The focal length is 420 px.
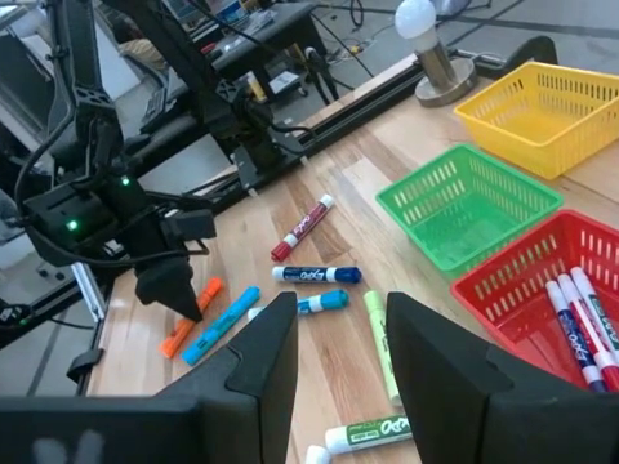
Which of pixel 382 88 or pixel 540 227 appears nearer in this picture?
pixel 540 227

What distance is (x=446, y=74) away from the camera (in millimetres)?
651

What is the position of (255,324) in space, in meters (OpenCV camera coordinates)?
(-0.011, 0.019, 0.085)

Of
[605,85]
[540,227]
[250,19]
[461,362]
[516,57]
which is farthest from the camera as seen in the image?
[250,19]

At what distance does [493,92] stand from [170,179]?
914mm

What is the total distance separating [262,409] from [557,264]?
346 mm

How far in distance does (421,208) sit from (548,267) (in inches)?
6.30

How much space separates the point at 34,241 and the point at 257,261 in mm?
269

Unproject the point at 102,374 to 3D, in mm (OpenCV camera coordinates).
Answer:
(-282, 194, 560)

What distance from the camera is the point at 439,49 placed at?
0.635 metres

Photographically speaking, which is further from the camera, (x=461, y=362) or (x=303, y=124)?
(x=303, y=124)

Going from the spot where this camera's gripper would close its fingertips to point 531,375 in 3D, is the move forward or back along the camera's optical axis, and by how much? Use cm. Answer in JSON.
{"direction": "back", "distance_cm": 4.6}

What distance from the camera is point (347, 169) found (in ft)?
2.143

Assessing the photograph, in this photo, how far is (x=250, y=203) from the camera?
28.58 inches

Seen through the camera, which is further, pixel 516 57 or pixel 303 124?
pixel 303 124

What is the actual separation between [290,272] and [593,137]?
1.127 ft

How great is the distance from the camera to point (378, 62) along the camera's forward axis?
319.0cm

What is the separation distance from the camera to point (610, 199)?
0.382m

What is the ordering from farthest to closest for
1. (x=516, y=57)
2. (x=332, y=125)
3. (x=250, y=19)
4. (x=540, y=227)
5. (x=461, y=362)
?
1. (x=250, y=19)
2. (x=332, y=125)
3. (x=516, y=57)
4. (x=540, y=227)
5. (x=461, y=362)

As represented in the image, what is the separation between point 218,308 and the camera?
543 mm

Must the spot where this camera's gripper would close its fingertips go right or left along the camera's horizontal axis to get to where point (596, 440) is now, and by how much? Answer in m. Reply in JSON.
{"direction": "right", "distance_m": 0.019}

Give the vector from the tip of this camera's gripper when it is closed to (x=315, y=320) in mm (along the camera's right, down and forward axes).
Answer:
(-3, 75, 338)

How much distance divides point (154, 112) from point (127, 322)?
792 millimetres

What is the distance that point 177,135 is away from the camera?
3.727 feet

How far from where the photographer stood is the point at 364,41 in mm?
3570

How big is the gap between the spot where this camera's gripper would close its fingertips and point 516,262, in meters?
0.268

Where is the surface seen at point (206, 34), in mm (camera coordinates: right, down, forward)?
(-328, -631, 1324)
